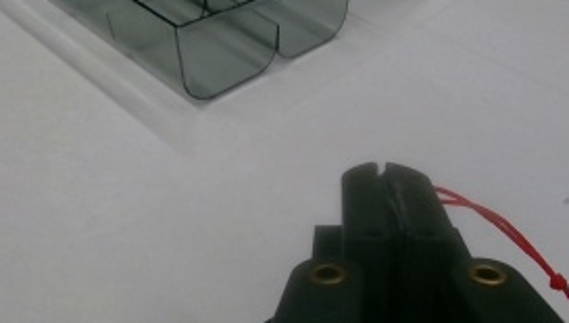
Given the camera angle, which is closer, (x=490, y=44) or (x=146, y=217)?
(x=146, y=217)

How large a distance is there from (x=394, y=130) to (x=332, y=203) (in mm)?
61

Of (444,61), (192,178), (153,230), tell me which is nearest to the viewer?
(153,230)

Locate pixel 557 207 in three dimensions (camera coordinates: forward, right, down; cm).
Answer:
(19.4, 12.6, 2.1)

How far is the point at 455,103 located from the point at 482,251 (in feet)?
0.33

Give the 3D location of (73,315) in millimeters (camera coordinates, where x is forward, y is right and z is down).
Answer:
(156, -69, 51)

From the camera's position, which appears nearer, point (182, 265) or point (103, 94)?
point (182, 265)

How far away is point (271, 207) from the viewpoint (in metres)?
0.19

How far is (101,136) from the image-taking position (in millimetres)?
219

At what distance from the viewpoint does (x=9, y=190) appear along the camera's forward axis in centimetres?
19.5

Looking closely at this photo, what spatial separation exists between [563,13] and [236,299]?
1.099 ft

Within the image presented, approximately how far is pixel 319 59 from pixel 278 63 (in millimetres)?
26

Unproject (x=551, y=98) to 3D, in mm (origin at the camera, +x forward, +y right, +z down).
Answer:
(253, 159, -38)

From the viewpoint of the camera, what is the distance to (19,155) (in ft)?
0.69

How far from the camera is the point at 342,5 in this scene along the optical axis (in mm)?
276

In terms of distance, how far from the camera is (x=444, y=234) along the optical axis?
0.08 metres

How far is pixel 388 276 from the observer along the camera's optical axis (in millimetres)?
78

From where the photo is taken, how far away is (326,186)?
20.0 centimetres

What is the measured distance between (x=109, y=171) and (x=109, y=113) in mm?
40

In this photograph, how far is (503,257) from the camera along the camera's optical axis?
0.17 m

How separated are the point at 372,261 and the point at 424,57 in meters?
0.23

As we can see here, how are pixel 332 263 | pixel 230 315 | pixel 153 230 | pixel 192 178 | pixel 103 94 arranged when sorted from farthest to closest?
pixel 103 94, pixel 192 178, pixel 153 230, pixel 230 315, pixel 332 263

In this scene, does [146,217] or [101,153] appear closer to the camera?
[146,217]
